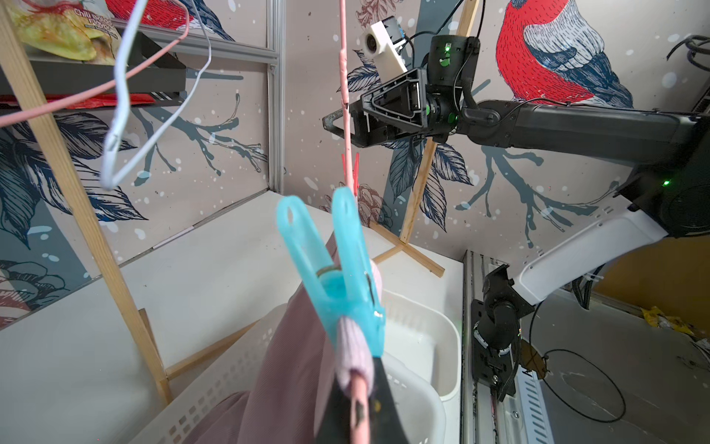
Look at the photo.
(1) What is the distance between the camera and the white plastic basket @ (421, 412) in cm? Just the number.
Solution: 30.9
